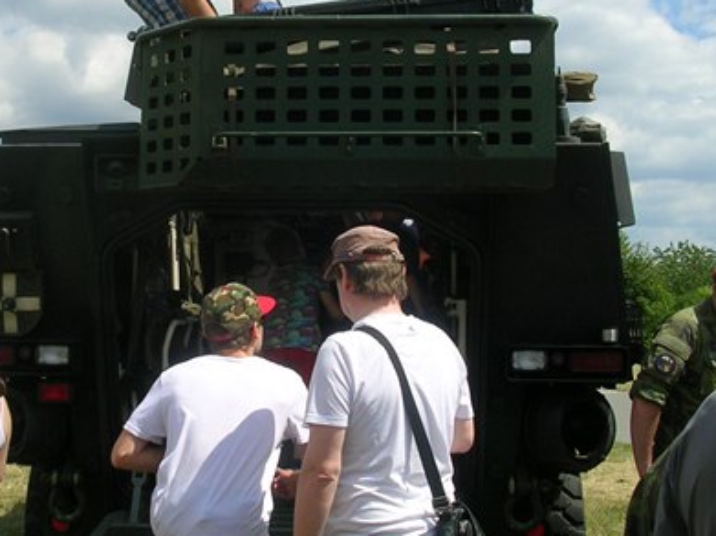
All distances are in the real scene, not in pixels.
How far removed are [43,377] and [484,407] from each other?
1928 millimetres

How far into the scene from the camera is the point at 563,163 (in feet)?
17.5

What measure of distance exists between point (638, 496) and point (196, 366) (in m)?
1.80

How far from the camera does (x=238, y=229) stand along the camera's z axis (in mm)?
6504

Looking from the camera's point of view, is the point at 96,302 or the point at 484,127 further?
the point at 96,302

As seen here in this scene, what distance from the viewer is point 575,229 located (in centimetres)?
537

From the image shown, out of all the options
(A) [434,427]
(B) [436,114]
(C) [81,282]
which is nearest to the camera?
(A) [434,427]

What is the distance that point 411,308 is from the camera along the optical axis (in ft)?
19.8

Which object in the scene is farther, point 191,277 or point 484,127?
point 191,277

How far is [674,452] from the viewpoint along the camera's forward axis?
8.16 ft

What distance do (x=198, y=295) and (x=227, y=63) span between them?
7.70 feet

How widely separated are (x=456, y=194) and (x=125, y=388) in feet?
5.82

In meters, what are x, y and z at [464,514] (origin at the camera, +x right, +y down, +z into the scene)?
(0.29, 0.68, 3.62)

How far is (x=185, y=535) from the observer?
400 cm

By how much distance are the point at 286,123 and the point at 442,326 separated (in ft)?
5.54

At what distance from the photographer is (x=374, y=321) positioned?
3614mm

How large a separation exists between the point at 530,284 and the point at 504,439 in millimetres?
680

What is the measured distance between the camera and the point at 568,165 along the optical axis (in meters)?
5.33

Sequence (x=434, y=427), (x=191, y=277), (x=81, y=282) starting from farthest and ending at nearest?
(x=191, y=277) → (x=81, y=282) → (x=434, y=427)

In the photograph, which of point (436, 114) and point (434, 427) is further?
point (436, 114)

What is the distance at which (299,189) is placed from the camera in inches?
193

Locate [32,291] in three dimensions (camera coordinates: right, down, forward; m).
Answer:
(-1.41, 0.10, 5.53)

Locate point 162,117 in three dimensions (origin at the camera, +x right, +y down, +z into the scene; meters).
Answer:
(-0.75, -0.57, 4.87)
